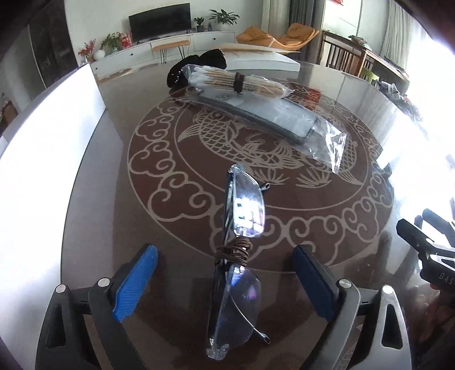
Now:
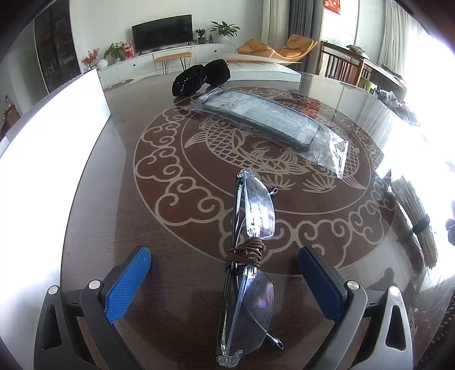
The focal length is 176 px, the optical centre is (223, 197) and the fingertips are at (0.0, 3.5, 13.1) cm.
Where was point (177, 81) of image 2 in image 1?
[172, 73]
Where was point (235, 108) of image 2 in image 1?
[230, 99]
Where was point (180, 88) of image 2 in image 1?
[174, 79]
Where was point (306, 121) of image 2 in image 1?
[303, 112]
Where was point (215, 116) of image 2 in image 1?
[210, 108]
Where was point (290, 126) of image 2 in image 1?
[286, 118]
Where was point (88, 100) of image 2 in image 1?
[83, 95]
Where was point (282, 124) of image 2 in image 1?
[277, 116]
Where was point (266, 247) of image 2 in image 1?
[253, 246]
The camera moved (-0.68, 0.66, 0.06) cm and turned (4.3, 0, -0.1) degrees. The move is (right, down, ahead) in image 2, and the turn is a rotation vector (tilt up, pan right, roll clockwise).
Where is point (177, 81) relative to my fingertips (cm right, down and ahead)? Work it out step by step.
Match in image 1: (172, 73)
Lens distortion: too large to triangulate
Depth ~ 23.2 cm
Right of the camera ~ -7.4 cm
Down from the camera ~ -18.7 cm
Offset = (right, down, depth) - fingertips = (-7.4, -18.7, 23.2) - (0.0, 3.5, 13.1) = (-7.4, -22.2, 10.1) cm
Between the fingers? no
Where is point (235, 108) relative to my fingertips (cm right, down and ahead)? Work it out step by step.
Match in image 1: (230, 99)
Lens distortion: too large to triangulate
Depth ~ 20.6 cm
Right of the camera ~ 1.6 cm
Down from the camera ~ -11.5 cm
Offset = (right, down, depth) - fingertips = (1.6, -11.5, 20.6) - (0.0, 3.5, 13.1) = (1.6, -15.0, 7.5) cm
Between the fingers? no
